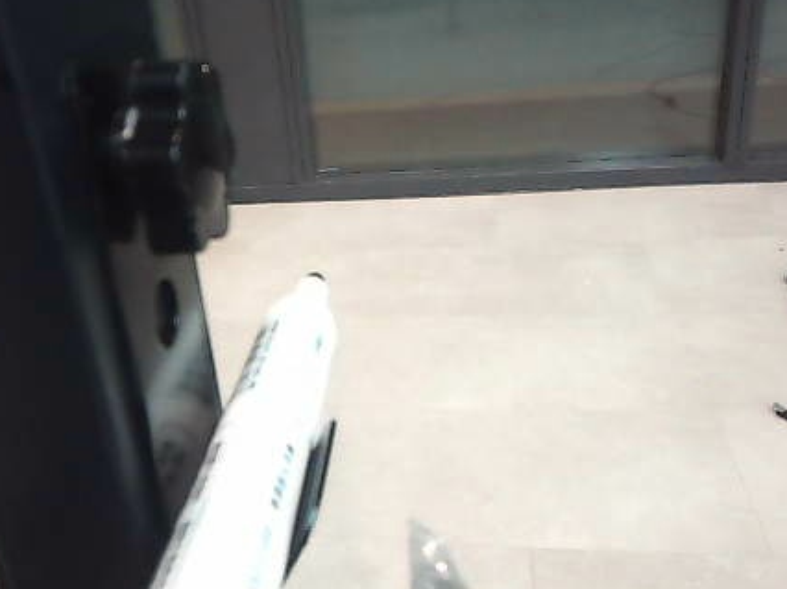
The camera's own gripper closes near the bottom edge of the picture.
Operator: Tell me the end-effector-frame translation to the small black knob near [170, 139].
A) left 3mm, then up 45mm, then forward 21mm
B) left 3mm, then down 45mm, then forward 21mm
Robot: A)
